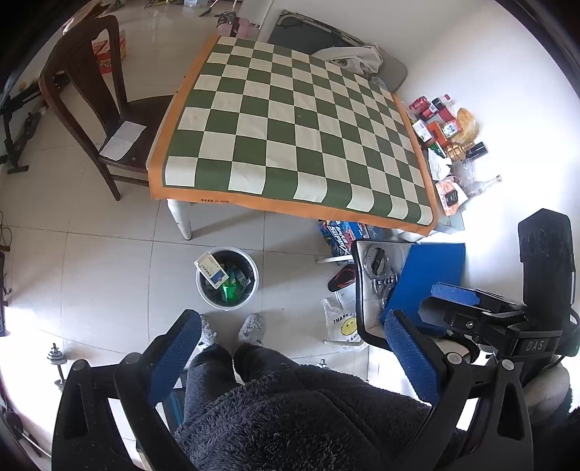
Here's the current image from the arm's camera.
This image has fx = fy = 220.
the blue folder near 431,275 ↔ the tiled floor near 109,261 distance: 152.5 centimeters
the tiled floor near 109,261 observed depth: 84.2 centimeters
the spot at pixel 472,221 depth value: 77.7 centimeters
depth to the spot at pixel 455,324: 10.3 centimeters
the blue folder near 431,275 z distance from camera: 81.7 centimeters
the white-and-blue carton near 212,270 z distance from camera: 79.3 centimeters
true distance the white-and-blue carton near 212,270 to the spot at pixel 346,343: 72.4 centimeters
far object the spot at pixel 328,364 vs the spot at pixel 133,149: the spot at pixel 328,364
